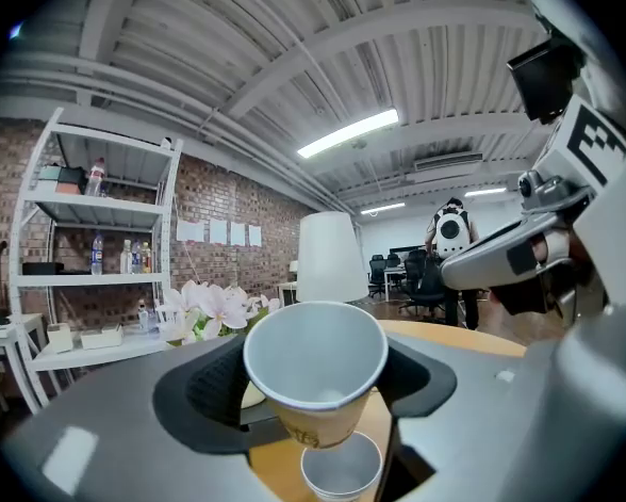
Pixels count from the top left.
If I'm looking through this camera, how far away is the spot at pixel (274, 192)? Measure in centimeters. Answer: Roughly 262.7 centimeters from the viewpoint.
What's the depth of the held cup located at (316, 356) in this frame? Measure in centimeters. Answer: Looks like 10.4 centimeters.
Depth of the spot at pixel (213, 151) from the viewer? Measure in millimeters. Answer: That's 1669 millimeters.
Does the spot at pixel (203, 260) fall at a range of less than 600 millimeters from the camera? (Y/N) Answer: N
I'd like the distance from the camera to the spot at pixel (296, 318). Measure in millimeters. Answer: 113 millimeters or so.
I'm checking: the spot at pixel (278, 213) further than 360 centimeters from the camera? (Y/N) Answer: N
